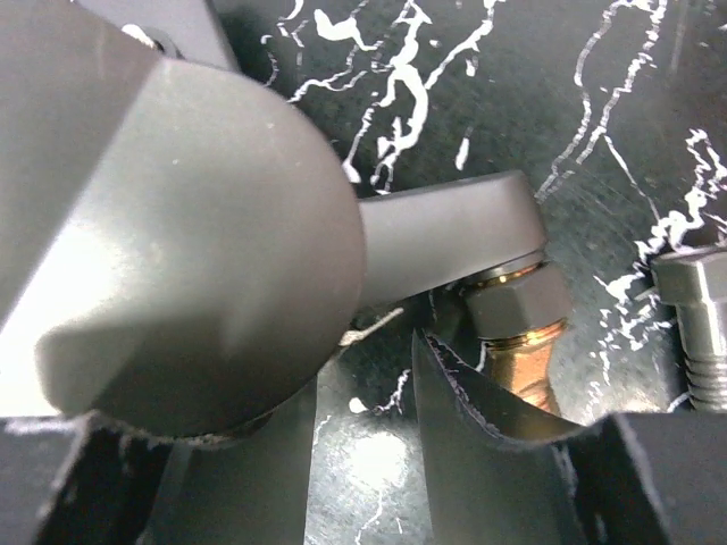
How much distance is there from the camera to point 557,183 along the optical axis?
0.473 feet

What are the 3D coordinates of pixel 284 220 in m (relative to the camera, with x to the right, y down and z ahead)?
(-0.012, -0.008, 0.064)

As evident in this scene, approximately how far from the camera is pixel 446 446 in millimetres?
81

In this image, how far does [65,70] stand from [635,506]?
0.235ft

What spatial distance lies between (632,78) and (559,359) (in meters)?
0.092

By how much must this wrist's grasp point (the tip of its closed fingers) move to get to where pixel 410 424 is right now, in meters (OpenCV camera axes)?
(0.017, 0.033, 0.009)

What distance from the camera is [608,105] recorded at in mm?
140

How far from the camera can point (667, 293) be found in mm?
130

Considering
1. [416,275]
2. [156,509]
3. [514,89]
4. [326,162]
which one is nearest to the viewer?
[156,509]

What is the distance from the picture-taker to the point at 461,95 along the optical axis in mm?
147

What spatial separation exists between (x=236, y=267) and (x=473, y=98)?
0.115m

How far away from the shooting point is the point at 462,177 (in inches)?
5.86

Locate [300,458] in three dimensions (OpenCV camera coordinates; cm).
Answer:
(-1.6, 4.4, 10.7)

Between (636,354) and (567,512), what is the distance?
126 millimetres

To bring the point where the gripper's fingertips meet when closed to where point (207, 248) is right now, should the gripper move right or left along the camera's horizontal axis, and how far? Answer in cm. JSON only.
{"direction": "left", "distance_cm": 2.0}

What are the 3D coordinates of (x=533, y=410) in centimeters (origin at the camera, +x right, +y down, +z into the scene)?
(2.9, 2.4, 7.9)

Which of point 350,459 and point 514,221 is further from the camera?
point 350,459

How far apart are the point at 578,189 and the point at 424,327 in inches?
2.68

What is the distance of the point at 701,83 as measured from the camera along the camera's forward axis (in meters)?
0.135

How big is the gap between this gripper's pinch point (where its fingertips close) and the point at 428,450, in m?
0.050

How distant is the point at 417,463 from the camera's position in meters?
0.159

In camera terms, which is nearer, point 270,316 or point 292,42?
point 270,316

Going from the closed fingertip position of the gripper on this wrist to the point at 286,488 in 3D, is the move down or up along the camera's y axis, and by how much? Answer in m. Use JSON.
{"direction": "down", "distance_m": 0.024}

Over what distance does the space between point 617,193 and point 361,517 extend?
14.4cm

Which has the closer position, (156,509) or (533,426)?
(156,509)

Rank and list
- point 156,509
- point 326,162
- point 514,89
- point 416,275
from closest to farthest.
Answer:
point 156,509 < point 326,162 < point 416,275 < point 514,89

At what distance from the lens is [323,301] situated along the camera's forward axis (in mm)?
69
